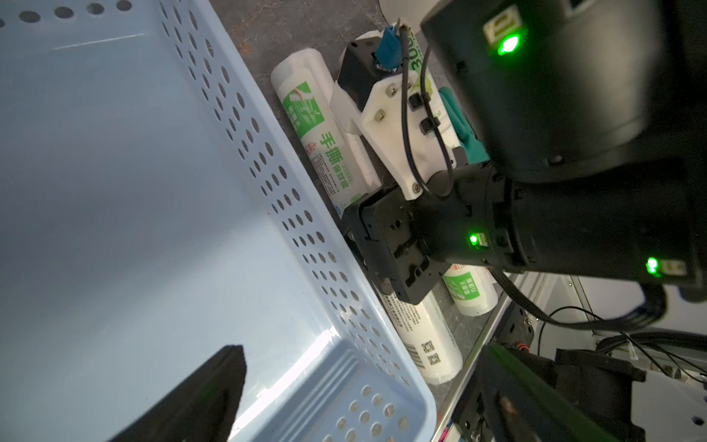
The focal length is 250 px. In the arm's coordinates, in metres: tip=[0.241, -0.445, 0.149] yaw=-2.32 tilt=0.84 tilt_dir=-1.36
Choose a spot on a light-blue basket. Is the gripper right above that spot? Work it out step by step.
Light-blue basket: at (173, 246)
Where the gripper would land: (272, 311)
Gap right in the image ≈ -0.070 m
Gap up in the image ≈ 0.048 m
Image right, in the arm's axes = (cos(yaw), sin(yaw)) = (cos(-2.32), sin(-2.32)) = (-0.681, -0.732)
Image up, in the arm's axes = (-sin(yaw), cos(yaw)) = (0.732, -0.681)
Move = gap right × image right + gap up × image up = -0.070 × (-0.681, -0.732) + 0.048 × (0.732, -0.681) = (0.083, 0.019) m
New position = tip + move = (0.241, -0.445) + (0.083, 0.019) = (0.324, -0.426) m
Length of the move = √(0.083² + 0.019²) = 0.085 m
Lined up (within 0.02 m)? 0.085 ≥ 0.02, so no
